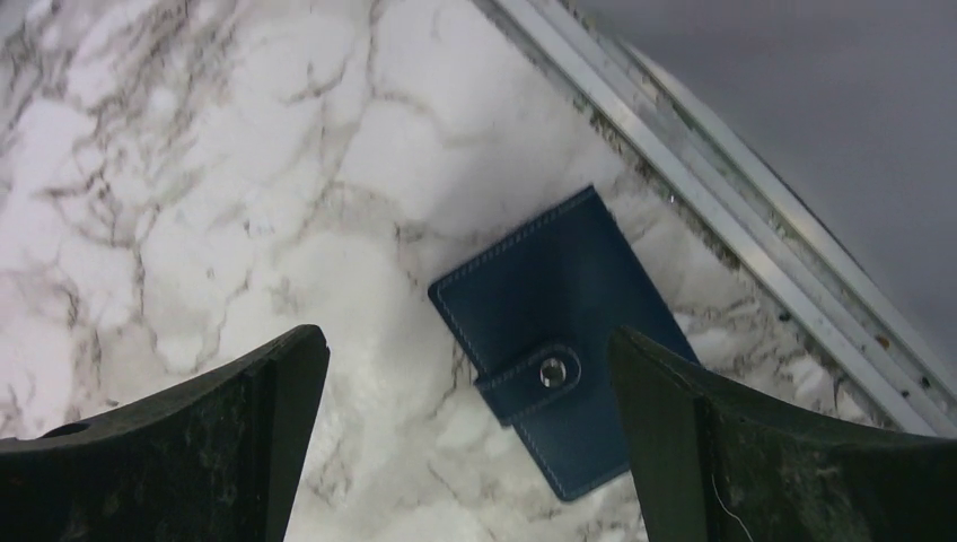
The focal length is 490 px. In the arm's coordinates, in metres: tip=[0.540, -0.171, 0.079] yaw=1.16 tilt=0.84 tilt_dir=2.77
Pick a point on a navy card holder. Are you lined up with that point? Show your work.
Navy card holder: at (533, 302)
Going straight down, the gripper lands at: (472, 320)
Offset right in the picture ≈ 0.023 m
Offset up in the picture ≈ 0.007 m
Picture right, in the arm's axes = (cos(yaw), sin(yaw)) = (cos(1.16), sin(1.16)) = (0.399, 0.917)
Picture up, in the arm's axes = (-sin(yaw), cos(yaw)) = (-0.917, 0.399)
Move = offset right × picture right + offset up × picture up = 0.023 × (0.399, 0.917) + 0.007 × (-0.917, 0.399) = (0.003, 0.024) m
Goal = tip + move = (0.540, -0.171) + (0.003, 0.024) = (0.543, -0.147) m
Distance to move = √(0.003² + 0.024²) = 0.024 m
Lined up (within 0.02 m)? 0.024 ≥ 0.02, so no
